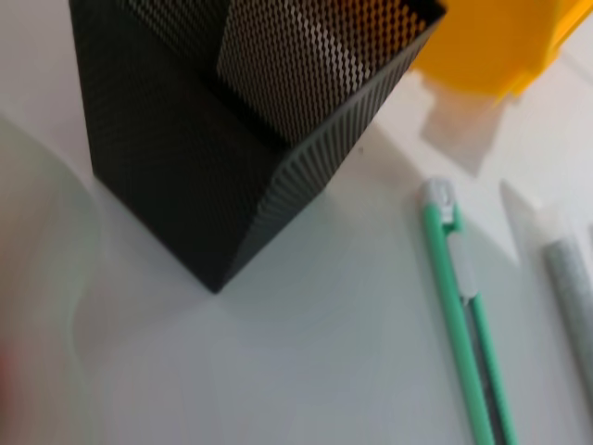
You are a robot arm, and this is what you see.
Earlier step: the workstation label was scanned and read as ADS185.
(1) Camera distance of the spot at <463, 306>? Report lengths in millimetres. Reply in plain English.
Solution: The camera is 244 millimeters from the spot at <463, 306>.
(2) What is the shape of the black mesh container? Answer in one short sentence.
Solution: It is box-shaped, with flat sides and straight edges.
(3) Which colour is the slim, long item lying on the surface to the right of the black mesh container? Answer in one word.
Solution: Green
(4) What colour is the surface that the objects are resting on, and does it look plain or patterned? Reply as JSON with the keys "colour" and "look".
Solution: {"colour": "white", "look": "plain"}
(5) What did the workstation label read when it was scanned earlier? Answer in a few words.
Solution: It read ADS185.
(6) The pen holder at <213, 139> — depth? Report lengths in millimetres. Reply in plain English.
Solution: It's about 141 millimeters away.
